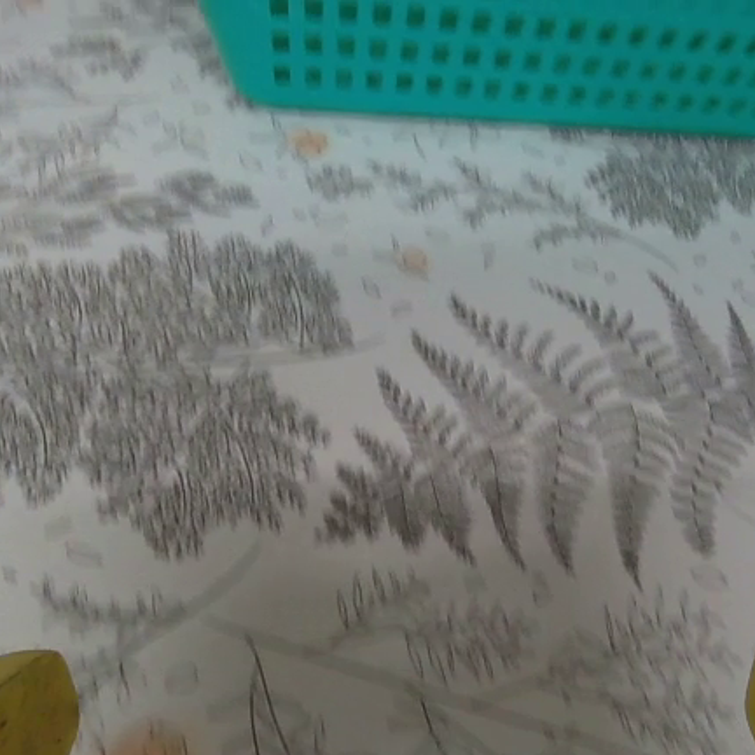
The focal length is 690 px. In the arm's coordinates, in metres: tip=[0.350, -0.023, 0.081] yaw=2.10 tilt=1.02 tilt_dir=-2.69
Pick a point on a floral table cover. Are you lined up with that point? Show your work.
Floral table cover: at (409, 462)
Going straight down, the gripper lands at: (379, 748)
Gap right in the picture ≈ 0.008 m
Gap up in the picture ≈ 0.071 m
Picture right, in the arm's axes = (cos(yaw), sin(yaw)) = (cos(2.10), sin(2.10)) = (-0.505, 0.863)
Picture up, in the arm's axes = (-sin(yaw), cos(yaw)) = (-0.863, -0.505)
Move = gap right * picture right + gap up * picture up = 0.008 * (-0.505, 0.863) + 0.071 * (-0.863, -0.505) = (-0.065, -0.029) m
Target = tip + move = (0.350, -0.023) + (-0.065, -0.029) = (0.285, -0.052) m
Distance to move = sqrt((-0.065)^2 + (-0.029)^2) = 0.071 m
Lined up (within 0.02 m)? 0.071 >= 0.02, so no
